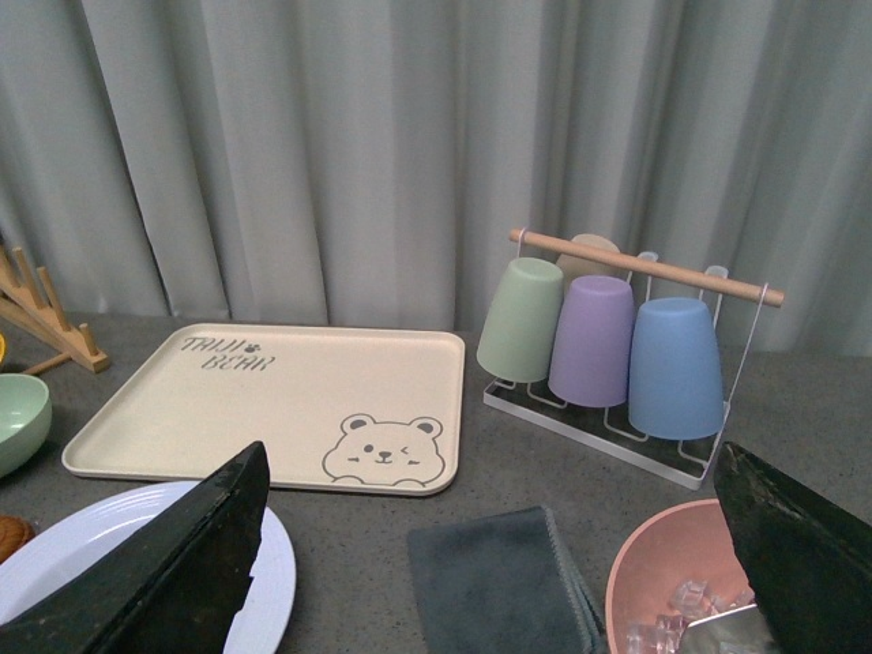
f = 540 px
1. By how much, and which way, is the grey cloth @ (x=499, y=585) off to the side of the gripper?
The side-to-side move that centers the gripper on the grey cloth @ (x=499, y=585) is 37 mm right.
2. Give a pixel on the pink bowl, and its distance along the optical axis in millimeters.
(x=680, y=585), 355 mm
3. Locate a plate with one point.
(x=82, y=547)
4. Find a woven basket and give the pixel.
This photo doesn't show any woven basket.
